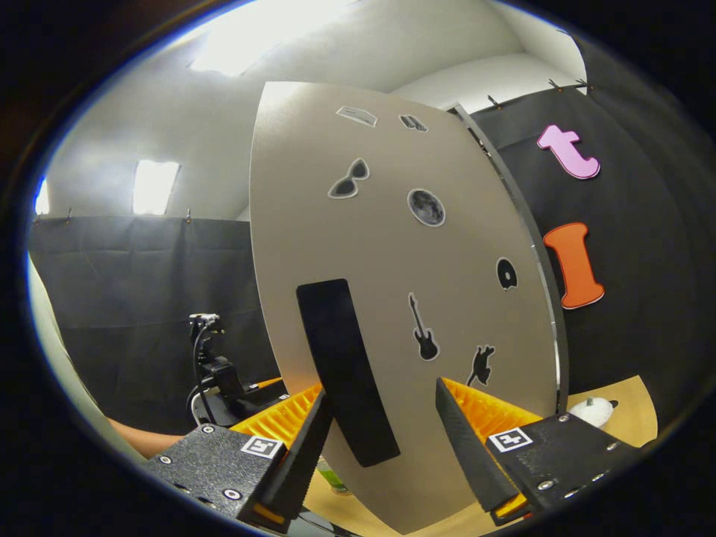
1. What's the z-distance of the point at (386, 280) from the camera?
Looks like 179 millimeters.
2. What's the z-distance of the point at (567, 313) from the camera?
Looks like 441 millimeters.
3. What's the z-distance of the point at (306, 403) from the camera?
Looks like 111 millimeters.
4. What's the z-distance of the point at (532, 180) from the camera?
Looks like 499 millimeters.
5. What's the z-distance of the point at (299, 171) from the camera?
Looks like 172 millimeters.
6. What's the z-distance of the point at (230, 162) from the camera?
Looks like 1801 millimeters.
